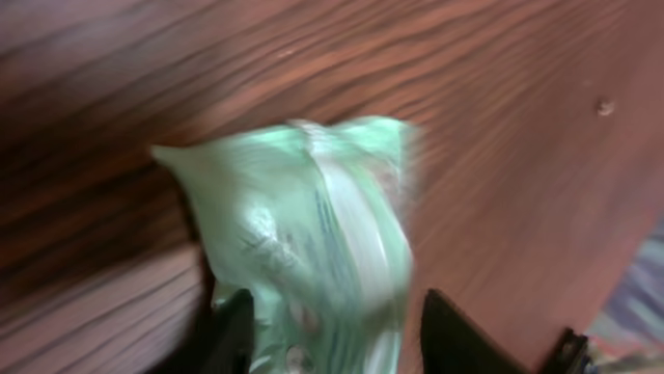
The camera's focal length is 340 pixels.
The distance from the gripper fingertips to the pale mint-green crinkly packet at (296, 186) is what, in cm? 4.0 centimetres
